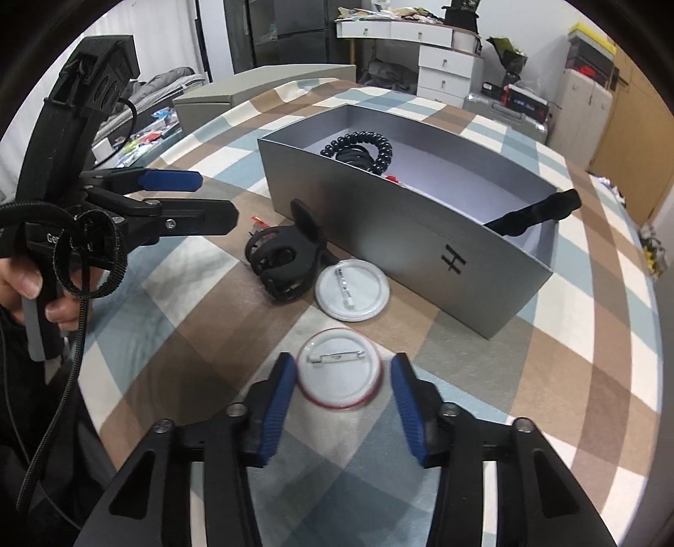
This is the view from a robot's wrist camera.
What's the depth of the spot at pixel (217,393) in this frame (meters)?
About 0.118 meters
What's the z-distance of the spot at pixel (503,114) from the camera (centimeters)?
About 88.0 centimeters
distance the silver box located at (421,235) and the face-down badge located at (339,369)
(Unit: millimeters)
About 75 millimeters
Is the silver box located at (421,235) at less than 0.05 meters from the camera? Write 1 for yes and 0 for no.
0
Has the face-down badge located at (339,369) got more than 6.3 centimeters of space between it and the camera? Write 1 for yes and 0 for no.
1
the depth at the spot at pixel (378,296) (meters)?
About 0.147 meters
